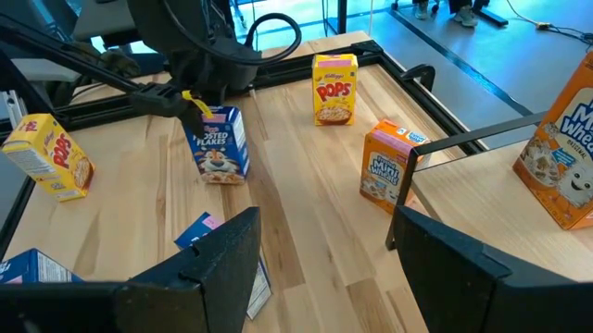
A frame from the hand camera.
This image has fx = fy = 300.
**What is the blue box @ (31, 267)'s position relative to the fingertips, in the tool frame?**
0.266 meters left, 0.132 meters down, 0.133 meters forward

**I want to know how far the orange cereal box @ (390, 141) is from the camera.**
About 0.359 meters

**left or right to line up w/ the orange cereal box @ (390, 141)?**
Right

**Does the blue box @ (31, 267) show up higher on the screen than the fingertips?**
No

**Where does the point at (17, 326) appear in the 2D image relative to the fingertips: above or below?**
Below

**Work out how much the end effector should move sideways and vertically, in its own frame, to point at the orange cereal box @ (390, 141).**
0.094 meters right, 0.042 meters down

